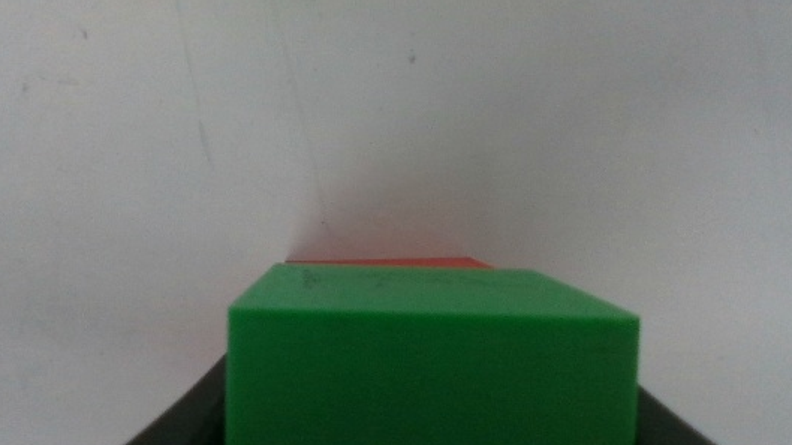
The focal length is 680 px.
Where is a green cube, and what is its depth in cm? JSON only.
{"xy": [433, 382], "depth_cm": 8.6}
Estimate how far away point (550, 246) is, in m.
0.186
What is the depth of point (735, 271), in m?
0.192
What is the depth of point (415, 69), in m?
0.178
